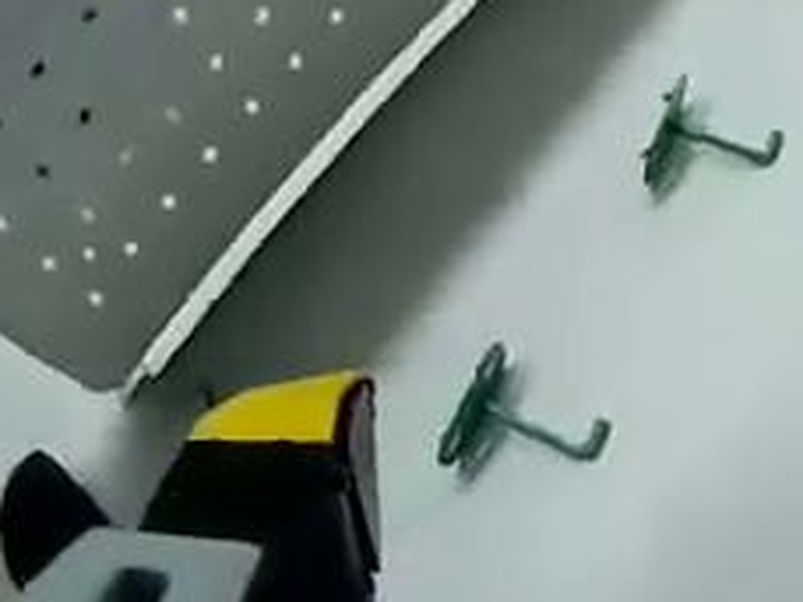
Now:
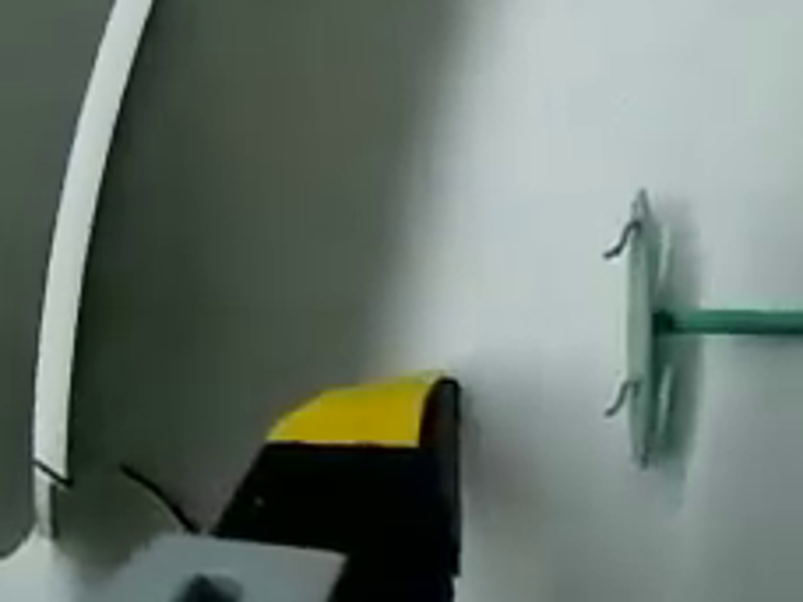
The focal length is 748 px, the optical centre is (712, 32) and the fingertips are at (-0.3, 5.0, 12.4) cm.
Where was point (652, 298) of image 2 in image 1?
[486, 393]
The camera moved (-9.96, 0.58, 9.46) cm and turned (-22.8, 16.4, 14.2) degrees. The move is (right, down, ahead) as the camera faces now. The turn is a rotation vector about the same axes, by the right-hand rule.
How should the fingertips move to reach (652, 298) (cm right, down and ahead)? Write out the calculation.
Match in image 1: (486, 393)
Lens distortion: significant, but it mostly cancels in the depth
Without the rotation = (486, 393) rotated by (22.8, -16.4, -14.2) degrees = (333, 161)
Shift in x = 333 - 652 = -319 px
Pixels from centre = 333 - 712 = -379 px
Depth = (focal length · move right - pixels from centre · move ahead) / shift = (748 · (-9.96) - (-379) · 9.46) / (-319) = (-7450.08 - (-3585.34)) / (-319) = -3864.74 / (-319) = 12.1 cm
Right of the camera ≈ -1.0 cm
Down from the camera ≈ 4.5 cm
From the fingertips = (right, down, depth) - fingertips = (-1.0, 4.5, 12.1) - (-0.3, 5.0, 12.4) = (-0.7, -0.5, -0.3) cm
Between the fingers? yes
